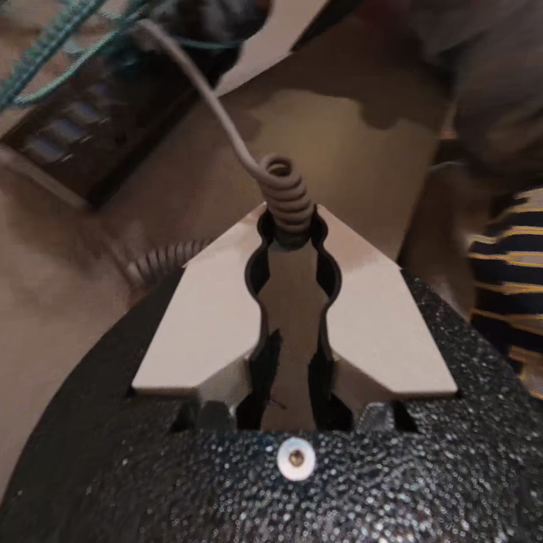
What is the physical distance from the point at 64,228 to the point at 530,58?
1.073 feet

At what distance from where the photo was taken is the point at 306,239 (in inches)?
5.03

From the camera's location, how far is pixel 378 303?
8.3cm

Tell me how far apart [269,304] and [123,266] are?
0.091 meters

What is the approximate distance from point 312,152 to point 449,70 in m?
0.160

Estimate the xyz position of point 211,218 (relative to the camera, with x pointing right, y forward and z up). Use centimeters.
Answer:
(-3.8, 20.6, 3.6)

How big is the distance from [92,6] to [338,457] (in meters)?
0.153

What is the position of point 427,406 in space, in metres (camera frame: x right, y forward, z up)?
(0.030, 0.062, -0.026)

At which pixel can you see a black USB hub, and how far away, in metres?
[86,122], 0.164 metres

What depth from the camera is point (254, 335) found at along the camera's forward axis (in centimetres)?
7.7

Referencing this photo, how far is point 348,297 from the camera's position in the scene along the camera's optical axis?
8.5 cm

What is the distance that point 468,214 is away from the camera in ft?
0.887

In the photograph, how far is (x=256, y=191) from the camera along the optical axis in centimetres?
21.3

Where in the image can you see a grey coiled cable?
[285, 184]

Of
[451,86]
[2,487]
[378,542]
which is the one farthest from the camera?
[451,86]

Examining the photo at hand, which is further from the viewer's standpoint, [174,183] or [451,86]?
[451,86]

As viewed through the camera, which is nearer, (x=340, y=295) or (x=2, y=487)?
(x=340, y=295)

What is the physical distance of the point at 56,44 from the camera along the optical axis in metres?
0.121

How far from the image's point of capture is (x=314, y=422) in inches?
8.69
